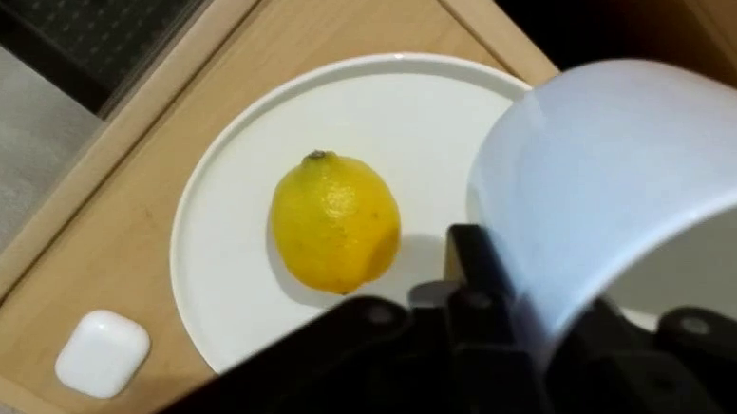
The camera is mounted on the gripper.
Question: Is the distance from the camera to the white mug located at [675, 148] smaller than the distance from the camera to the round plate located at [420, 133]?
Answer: yes

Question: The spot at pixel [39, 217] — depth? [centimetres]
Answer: 42.9 centimetres

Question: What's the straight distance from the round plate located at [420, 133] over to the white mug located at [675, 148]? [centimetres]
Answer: 25.4 centimetres

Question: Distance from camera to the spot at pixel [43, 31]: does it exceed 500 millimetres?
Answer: yes

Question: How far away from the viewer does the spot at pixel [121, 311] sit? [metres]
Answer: 0.435 metres

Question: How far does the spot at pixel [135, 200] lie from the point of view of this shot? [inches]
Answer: 15.8 inches

